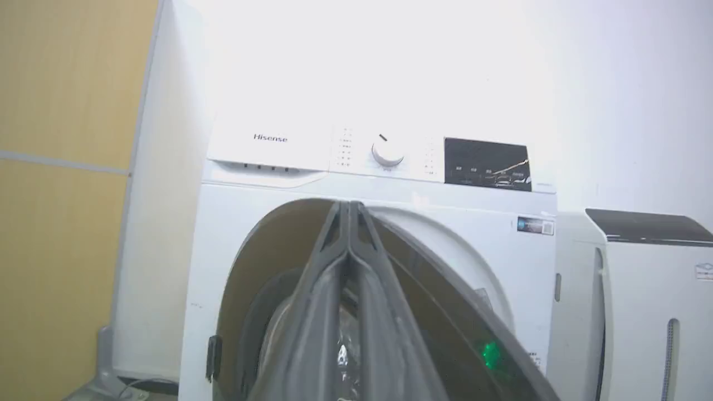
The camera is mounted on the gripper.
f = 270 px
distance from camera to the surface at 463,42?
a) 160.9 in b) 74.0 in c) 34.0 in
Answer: c
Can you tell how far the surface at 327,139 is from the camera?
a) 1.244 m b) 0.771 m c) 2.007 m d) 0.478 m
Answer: d
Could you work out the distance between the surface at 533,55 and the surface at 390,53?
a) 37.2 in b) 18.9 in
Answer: b
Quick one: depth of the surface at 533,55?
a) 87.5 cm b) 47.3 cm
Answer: a
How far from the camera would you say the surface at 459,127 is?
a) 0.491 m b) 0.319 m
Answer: a
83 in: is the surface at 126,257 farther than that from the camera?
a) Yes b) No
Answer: b
